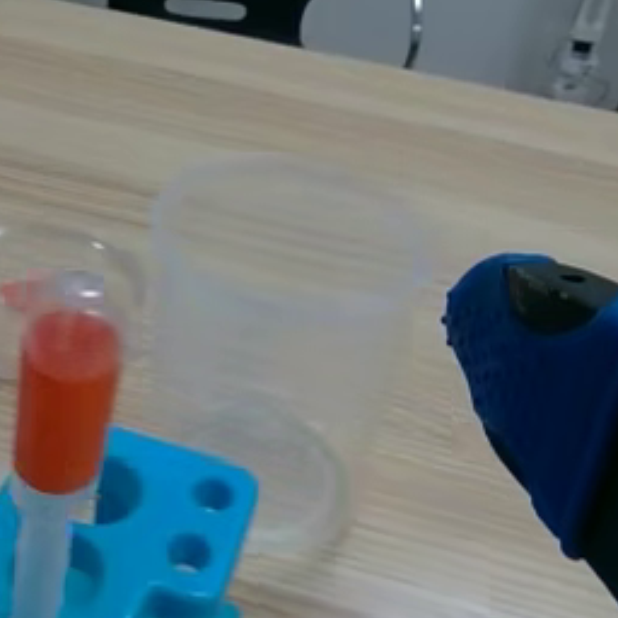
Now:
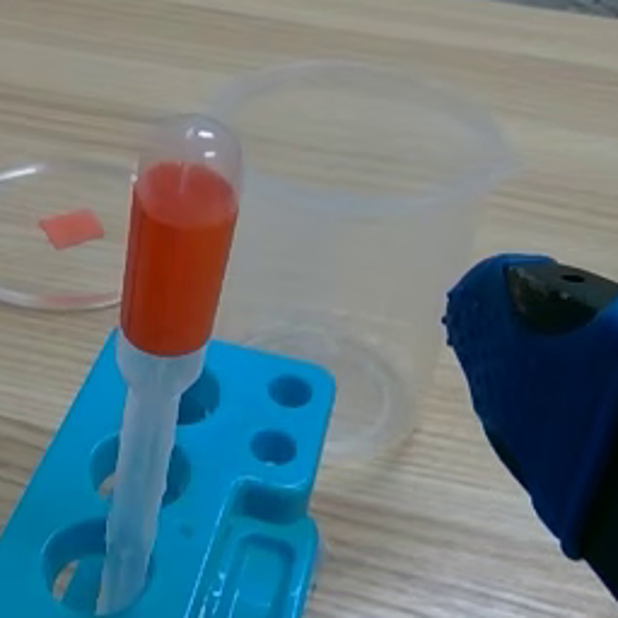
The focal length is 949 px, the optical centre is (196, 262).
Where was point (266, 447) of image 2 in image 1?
[183, 550]
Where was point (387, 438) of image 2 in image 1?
[321, 530]
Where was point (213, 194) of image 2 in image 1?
[97, 348]
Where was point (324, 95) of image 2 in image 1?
[276, 189]
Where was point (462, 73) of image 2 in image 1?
[432, 155]
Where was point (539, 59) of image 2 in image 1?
[509, 144]
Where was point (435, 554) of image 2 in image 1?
out of view
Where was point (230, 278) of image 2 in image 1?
[170, 369]
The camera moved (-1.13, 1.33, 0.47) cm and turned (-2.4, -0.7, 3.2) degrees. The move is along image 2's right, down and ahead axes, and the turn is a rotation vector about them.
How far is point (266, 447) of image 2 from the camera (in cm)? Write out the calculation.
In image 1: (183, 550)
Lens distortion: small
Corrected for the turn = (183, 550) rotated by (2.4, 0.7, -3.2) degrees = (209, 507)
Shift in y = 507 − 447 = 60 px
Pixels from centre = 507 − 262 = 245 px
Depth = (focal length × move down − pixels from centre × move ahead) ÷ shift = (949 × 1.33 − 245 × 0.47) ÷ 60 = (1262.17 − 115.15) ÷ 60 = 1147.02 ÷ 60 = 19.1 cm
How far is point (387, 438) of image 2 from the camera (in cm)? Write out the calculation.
In image 1: (321, 530)
Lens distortion: small
Corrected for the turn = (321, 530) rotated by (2.4, 0.7, -3.2) degrees = (345, 480)
Shift in x = 345 − 387 = -42 px
Pixels from centre = 345 − 196 = 149 px
Depth = (focal length × move right − pixels from centre × move ahead) ÷ shift = (949 × (-1.13) − 149 × 0.47) ÷ (-42) = (-1072.37 − 70.03) ÷ (-42) = -1142.4 ÷ (-42) = 27.2 cm
